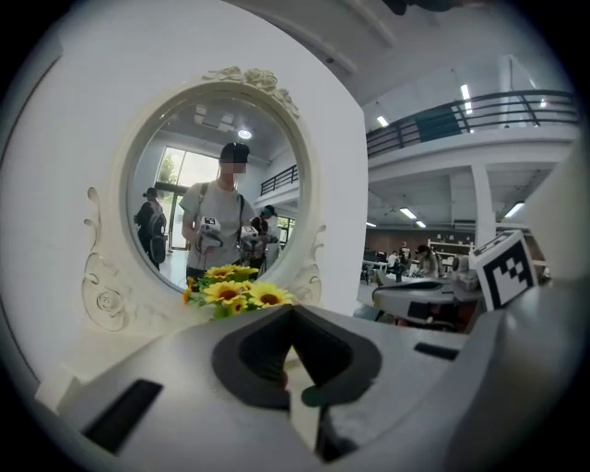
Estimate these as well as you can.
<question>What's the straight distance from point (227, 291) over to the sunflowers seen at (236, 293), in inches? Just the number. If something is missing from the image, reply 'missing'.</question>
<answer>0.8</answer>
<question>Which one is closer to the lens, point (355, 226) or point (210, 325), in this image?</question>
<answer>point (210, 325)</answer>
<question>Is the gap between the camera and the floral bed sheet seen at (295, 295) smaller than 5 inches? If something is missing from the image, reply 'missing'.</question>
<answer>missing</answer>
